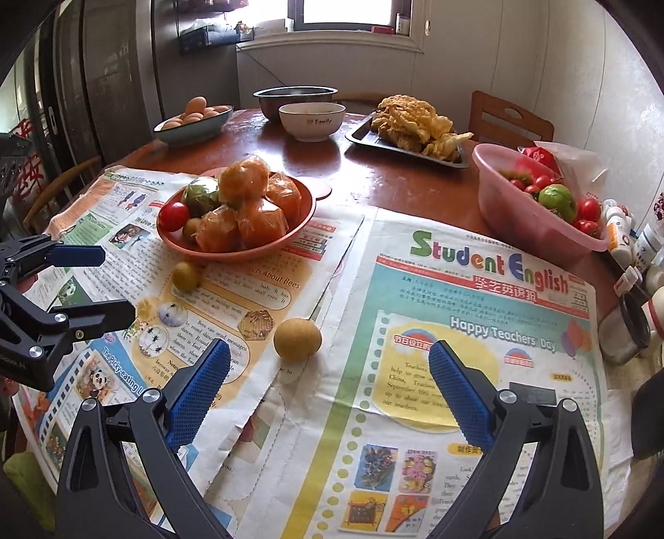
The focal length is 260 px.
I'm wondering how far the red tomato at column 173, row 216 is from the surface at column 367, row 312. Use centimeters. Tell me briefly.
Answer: Roughly 17.7 cm.
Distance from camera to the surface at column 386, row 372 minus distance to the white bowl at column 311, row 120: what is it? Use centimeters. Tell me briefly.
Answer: About -19.6 cm.
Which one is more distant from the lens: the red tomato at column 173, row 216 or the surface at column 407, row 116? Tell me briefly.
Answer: The surface at column 407, row 116, it's more distant.
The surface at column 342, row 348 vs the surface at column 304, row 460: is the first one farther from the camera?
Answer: yes
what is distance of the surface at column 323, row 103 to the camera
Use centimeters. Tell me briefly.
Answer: Looks like 39.9 cm.
